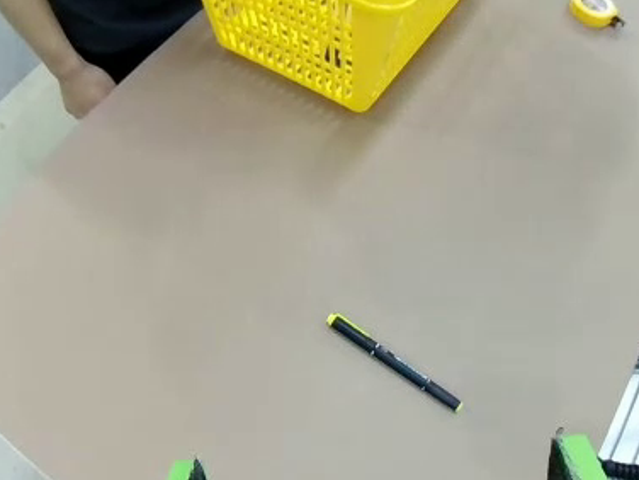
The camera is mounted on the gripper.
What distance is there between the surface at 558,43 and the surface at 276,416, in cm? Answer: About 54.8 cm.
What distance is there between the surface at 131,80 and the surface at 571,337, in cm? Answer: About 51.9 cm.
What distance is there between the surface at 605,21 and the surface at 366,75, in cm? Answer: About 38.6 cm.
Estimate how far from the lens the surface at 605,21 is. Answer in cm. Answer: The depth is 70.4 cm.
What's the z-distance of the surface at 558,43 from the camera, in cm? Answer: Looks like 69.4 cm.
How far from the camera would you say the surface at 276,416 is, in cm? Answer: About 48.0 cm.
how far away is the surface at 571,337 from the camera in this shot
Answer in cm. Answer: That's 51.9 cm.
What is the distance between the camera and the surface at 131,80, in cm? Answer: It's roughly 63.9 cm from the lens.
